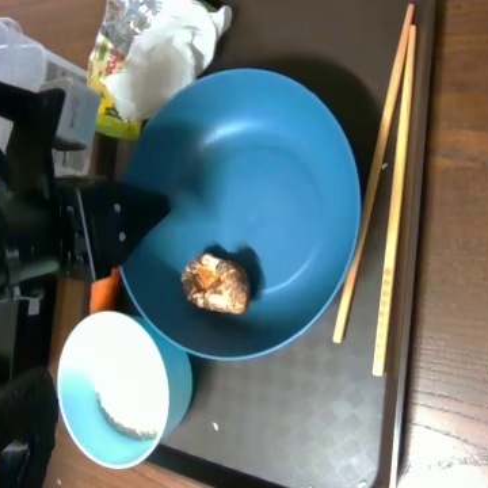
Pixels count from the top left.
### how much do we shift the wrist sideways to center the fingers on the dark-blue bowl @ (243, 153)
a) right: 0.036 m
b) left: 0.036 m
b

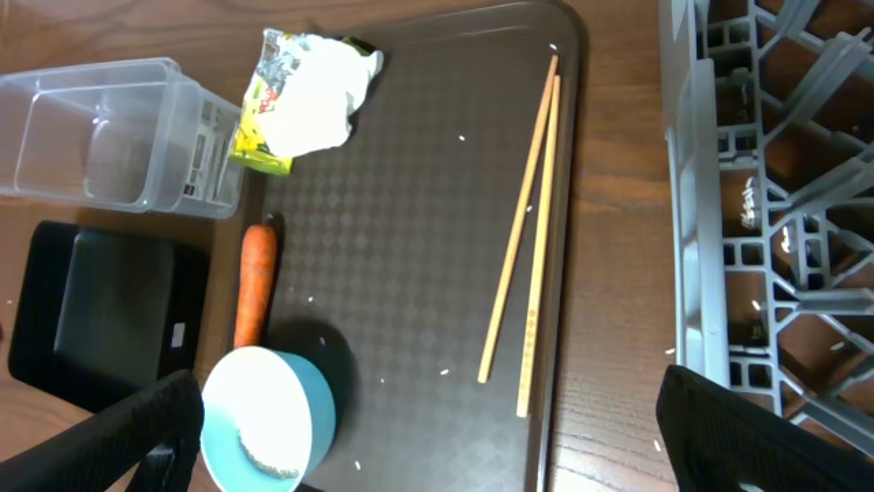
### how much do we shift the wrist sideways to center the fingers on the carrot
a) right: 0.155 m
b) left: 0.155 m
b

